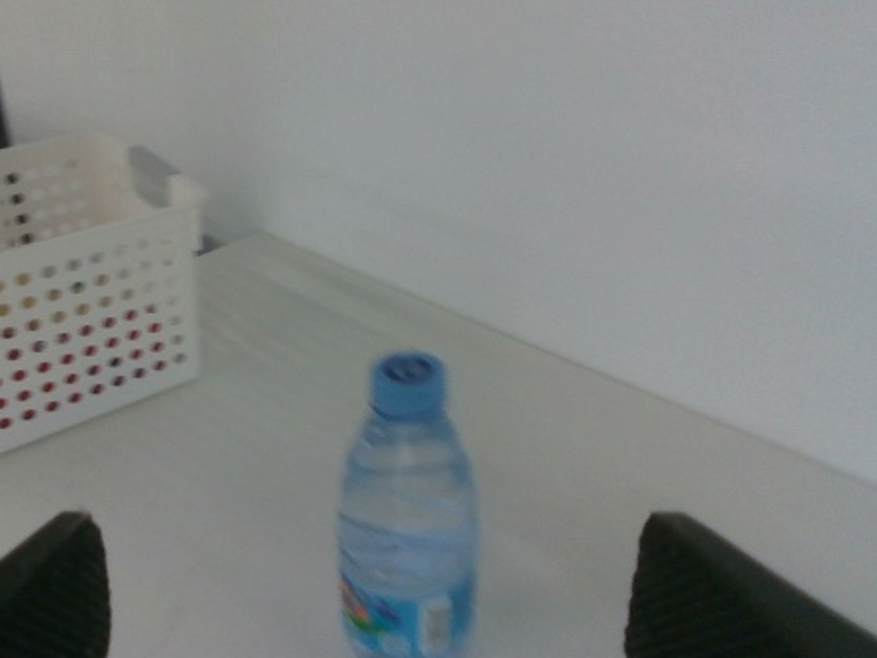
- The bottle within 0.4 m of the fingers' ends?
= Yes.
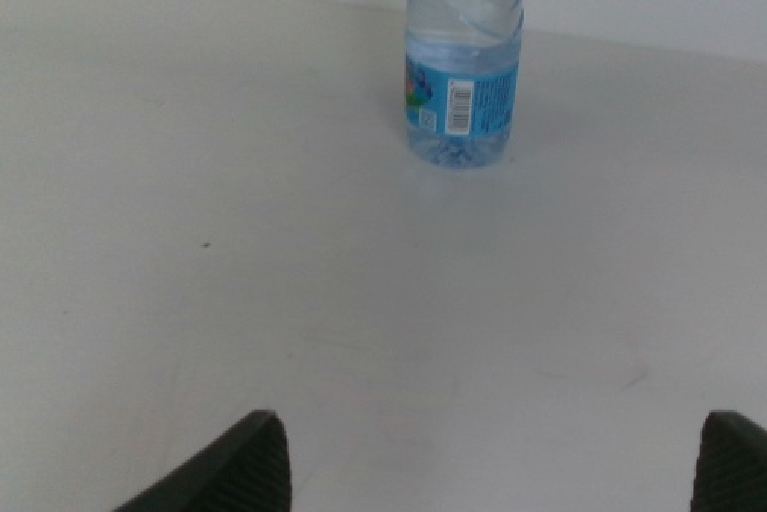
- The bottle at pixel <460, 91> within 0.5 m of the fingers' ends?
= Yes.
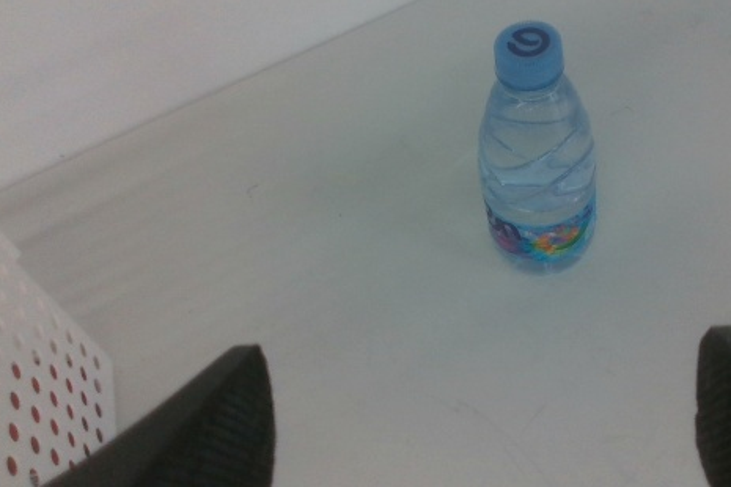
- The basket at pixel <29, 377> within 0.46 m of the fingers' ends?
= Yes.
